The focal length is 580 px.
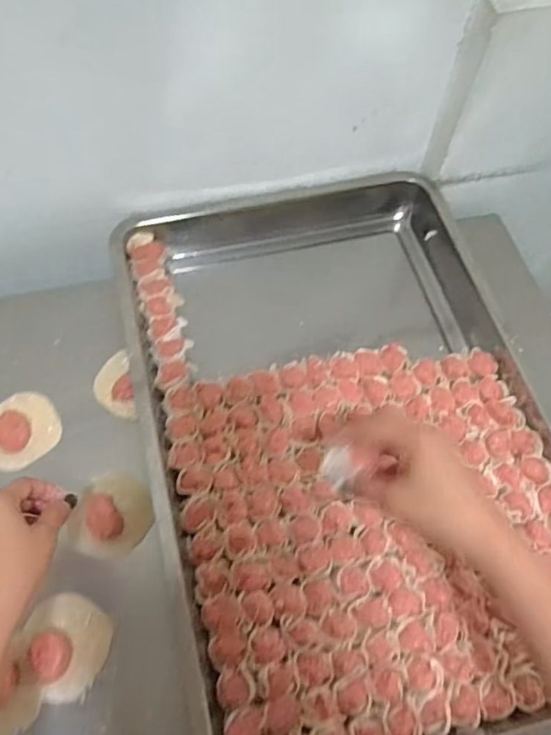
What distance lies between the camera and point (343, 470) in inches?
16.79

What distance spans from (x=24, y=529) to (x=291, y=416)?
0.27m

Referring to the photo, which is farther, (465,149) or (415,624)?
(465,149)

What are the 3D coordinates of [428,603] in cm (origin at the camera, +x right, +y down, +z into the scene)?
(13.1, 20.2, 49.1)

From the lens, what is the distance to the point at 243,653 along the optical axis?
466 millimetres

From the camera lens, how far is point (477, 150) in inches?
26.89

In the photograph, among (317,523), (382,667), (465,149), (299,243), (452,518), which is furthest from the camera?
(299,243)

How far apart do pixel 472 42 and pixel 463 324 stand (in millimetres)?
278

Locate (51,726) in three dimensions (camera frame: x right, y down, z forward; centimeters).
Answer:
(-18.1, 29.0, 45.7)

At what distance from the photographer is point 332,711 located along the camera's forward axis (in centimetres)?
44.2

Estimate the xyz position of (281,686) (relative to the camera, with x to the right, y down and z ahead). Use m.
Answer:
(0.004, 0.251, 0.450)

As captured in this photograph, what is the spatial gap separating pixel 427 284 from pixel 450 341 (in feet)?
0.25

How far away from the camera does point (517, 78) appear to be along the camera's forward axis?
24.13 inches

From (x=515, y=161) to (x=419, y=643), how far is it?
22.25 inches

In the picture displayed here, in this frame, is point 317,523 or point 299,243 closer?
point 317,523

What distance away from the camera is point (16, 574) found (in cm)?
36.6

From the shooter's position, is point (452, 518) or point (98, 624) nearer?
point (452, 518)

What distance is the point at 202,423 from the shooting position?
0.57 metres

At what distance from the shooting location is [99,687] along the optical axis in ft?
1.56

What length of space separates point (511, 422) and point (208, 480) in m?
0.30

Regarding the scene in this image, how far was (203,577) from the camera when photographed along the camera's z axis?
49.1cm

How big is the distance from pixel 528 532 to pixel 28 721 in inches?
17.95

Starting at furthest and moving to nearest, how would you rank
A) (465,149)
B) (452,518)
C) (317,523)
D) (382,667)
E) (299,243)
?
(299,243) > (465,149) > (317,523) > (382,667) > (452,518)
